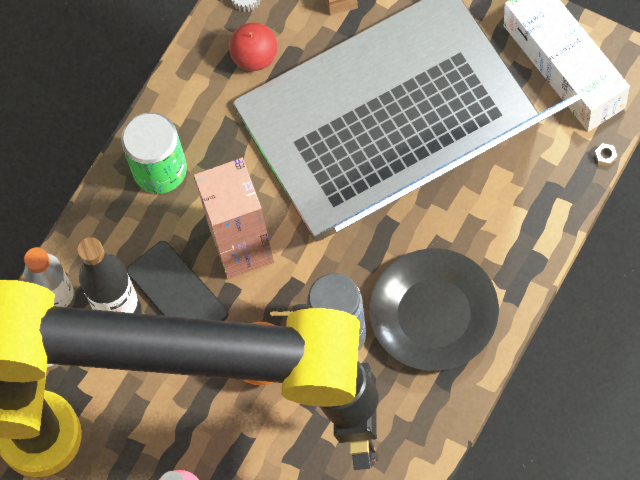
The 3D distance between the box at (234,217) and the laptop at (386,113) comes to 0.3 m.
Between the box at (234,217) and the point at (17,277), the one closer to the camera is the box at (234,217).
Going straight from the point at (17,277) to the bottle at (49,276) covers 0.9 m.
